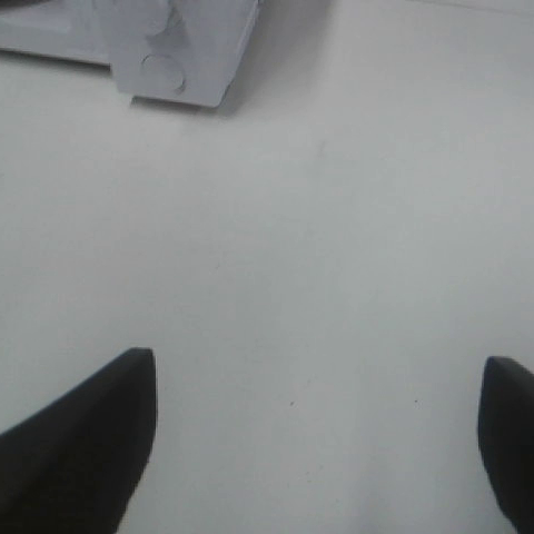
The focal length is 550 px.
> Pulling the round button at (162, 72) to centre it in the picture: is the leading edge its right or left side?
right
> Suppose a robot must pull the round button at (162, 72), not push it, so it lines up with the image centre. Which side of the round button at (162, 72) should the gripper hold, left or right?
right
